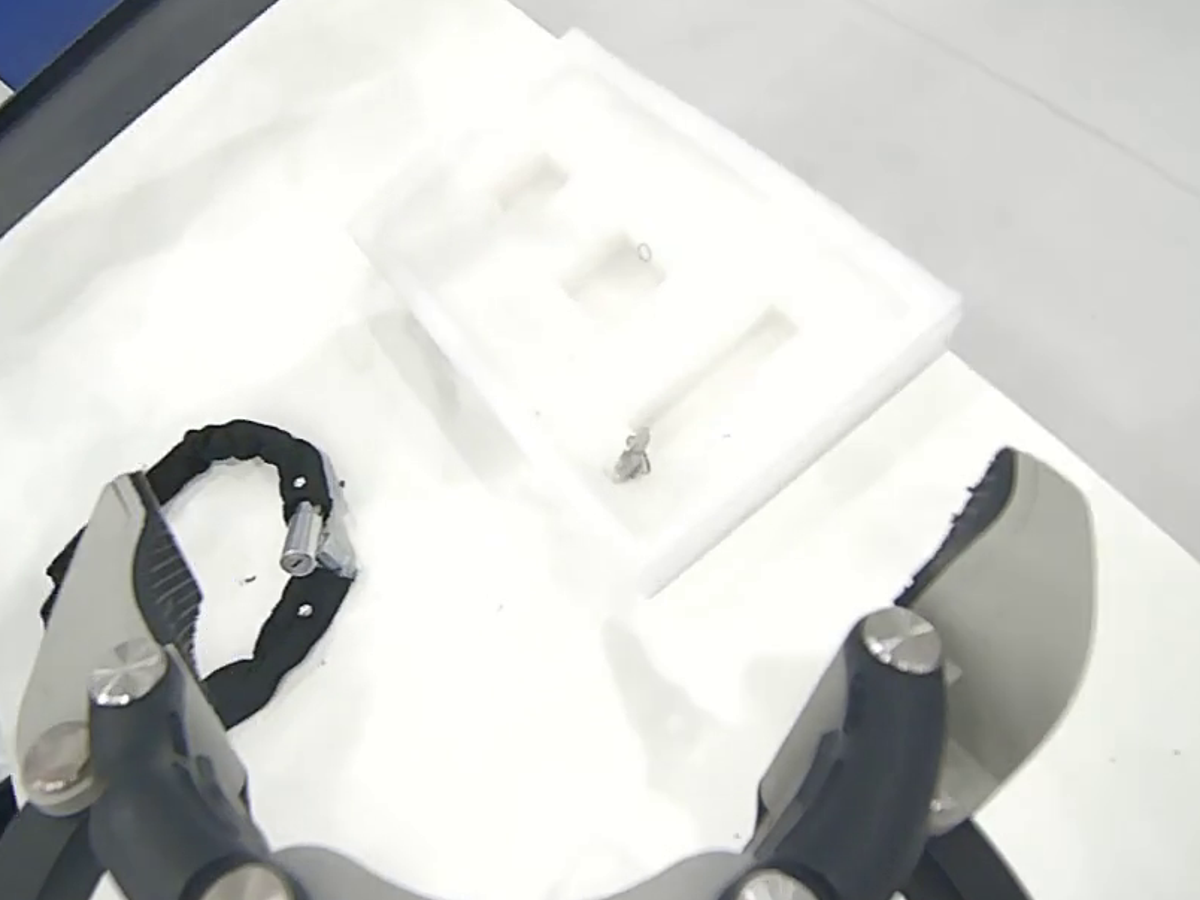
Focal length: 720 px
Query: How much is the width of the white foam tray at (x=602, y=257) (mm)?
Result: 198 millimeters
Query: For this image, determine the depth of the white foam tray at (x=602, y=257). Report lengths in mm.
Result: 400 millimeters
